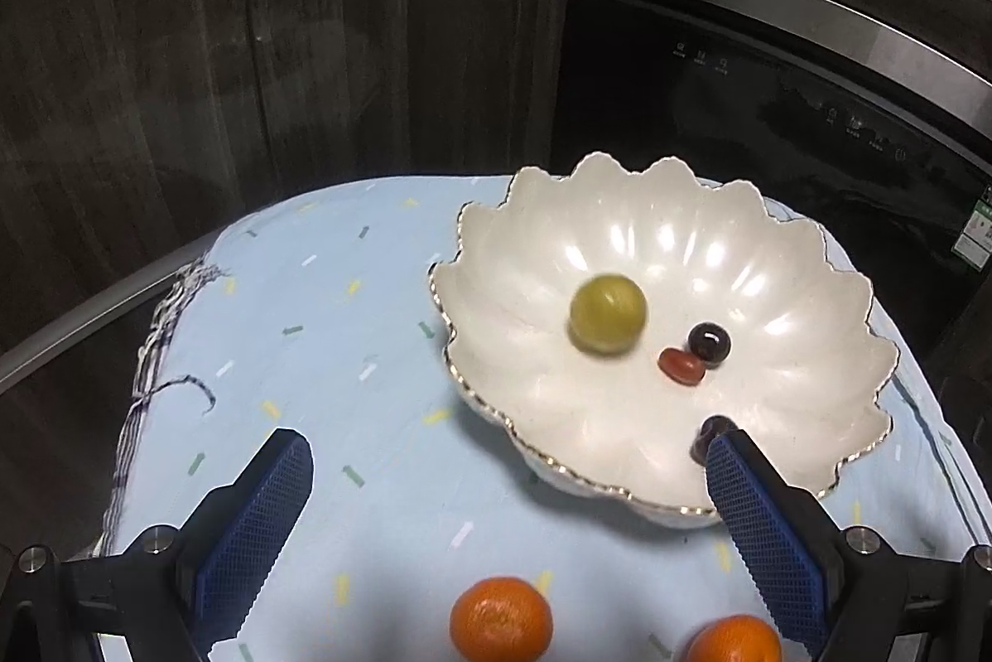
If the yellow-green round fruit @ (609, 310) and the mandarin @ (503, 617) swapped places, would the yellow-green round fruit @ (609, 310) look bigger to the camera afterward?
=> Yes.
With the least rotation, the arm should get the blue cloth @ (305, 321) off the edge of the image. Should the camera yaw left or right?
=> Right.
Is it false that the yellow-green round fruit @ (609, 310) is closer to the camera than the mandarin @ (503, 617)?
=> Yes.
